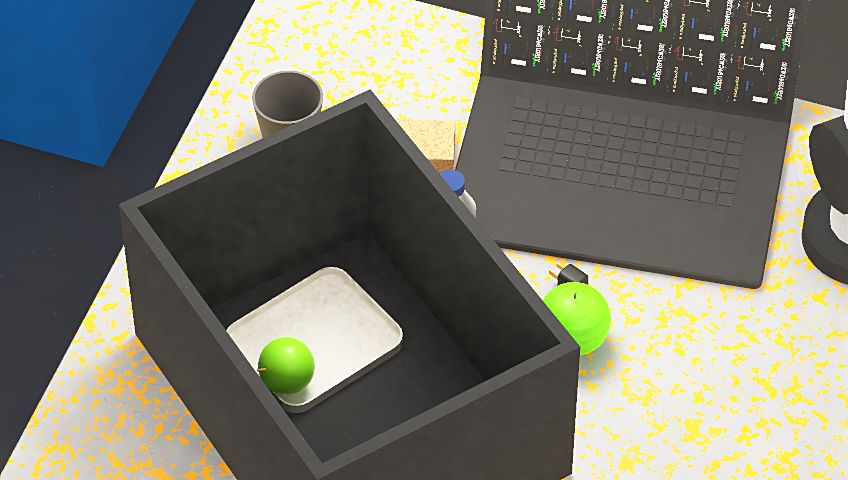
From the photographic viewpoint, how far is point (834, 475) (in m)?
3.093

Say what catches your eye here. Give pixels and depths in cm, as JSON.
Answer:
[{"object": "laptop", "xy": [635, 131], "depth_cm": 337.5}]

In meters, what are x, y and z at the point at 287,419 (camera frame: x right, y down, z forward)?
(-0.132, 0.173, 2.869)

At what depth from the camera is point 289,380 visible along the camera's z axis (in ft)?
10.206

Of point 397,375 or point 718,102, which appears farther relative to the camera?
point 718,102

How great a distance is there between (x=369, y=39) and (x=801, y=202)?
546 millimetres

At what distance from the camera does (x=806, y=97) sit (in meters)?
4.343

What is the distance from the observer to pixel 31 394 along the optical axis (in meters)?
4.008

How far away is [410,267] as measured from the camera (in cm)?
322.3

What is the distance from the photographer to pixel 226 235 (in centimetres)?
315.3

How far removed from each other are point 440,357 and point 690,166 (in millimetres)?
383

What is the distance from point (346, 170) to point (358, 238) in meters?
0.123

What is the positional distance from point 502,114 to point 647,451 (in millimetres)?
481

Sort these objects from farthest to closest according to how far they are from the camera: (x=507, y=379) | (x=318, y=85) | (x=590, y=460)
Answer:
(x=318, y=85) > (x=590, y=460) > (x=507, y=379)

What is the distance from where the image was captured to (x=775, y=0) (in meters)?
3.302

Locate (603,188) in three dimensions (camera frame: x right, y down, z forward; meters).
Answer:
(0.200, -0.058, 3.323)

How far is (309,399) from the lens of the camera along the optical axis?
314.8 cm

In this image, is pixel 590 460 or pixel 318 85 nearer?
pixel 590 460
